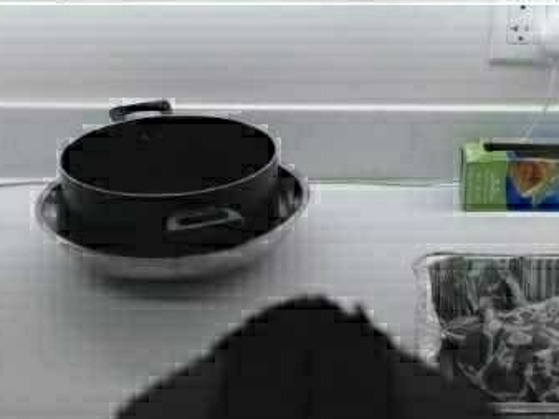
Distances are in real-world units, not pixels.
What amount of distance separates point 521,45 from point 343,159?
0.253 meters

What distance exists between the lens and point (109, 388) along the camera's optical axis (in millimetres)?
951

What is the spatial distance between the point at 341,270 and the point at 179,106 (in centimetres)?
34.9

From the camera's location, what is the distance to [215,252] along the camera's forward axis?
106.6 cm

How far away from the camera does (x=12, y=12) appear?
133.4cm

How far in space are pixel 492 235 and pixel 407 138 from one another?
19.1 cm

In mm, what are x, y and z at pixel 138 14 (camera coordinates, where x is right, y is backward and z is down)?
(-166, -1317, -230)

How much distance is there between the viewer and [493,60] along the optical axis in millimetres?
1282

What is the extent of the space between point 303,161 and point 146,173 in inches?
7.99

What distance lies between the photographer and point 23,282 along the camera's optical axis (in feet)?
3.779

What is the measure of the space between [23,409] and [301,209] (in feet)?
1.201

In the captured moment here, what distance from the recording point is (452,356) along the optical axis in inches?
36.74

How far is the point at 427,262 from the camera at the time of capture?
3.332ft

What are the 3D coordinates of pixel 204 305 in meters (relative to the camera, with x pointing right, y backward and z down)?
(-0.074, -1.080, 0.095)

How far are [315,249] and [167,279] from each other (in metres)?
0.176

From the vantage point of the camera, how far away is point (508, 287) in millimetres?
1021

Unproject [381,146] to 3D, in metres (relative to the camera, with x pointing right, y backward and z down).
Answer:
(0.125, -1.336, -0.076)

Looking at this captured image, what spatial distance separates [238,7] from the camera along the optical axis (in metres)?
1.296
